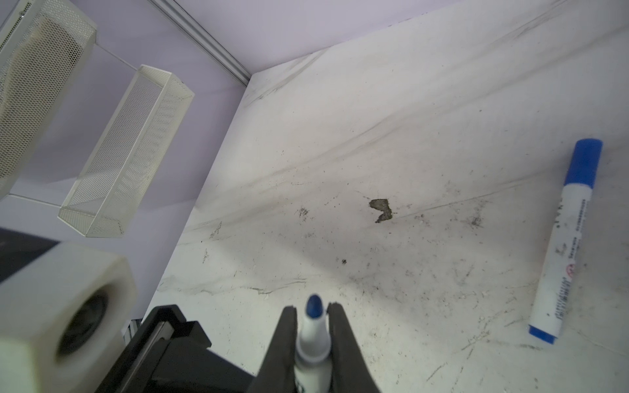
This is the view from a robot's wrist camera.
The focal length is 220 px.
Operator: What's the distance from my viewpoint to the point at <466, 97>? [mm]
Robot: About 236 mm
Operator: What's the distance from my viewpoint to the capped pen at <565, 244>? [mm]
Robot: About 148 mm
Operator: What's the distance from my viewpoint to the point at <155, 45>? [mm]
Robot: About 531 mm
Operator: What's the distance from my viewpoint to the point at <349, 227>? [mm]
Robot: About 274 mm
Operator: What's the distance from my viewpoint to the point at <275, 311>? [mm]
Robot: About 304 mm
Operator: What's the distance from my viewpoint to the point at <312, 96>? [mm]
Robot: About 421 mm
